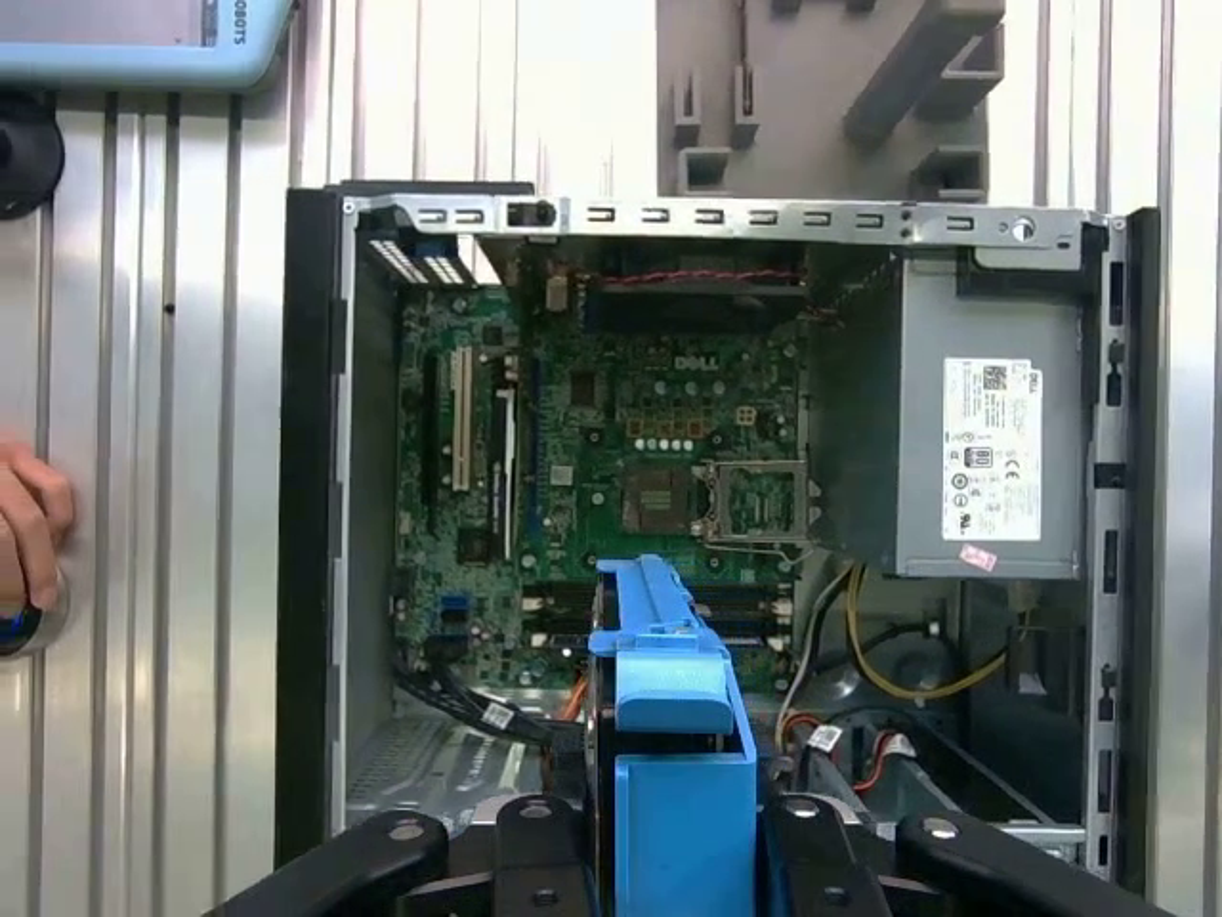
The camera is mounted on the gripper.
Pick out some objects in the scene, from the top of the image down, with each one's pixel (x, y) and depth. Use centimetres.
- green motherboard: [537, 446]; 46.2 cm
- black cable: [827, 661]; 47.1 cm
- black cable: [440, 690]; 41.6 cm

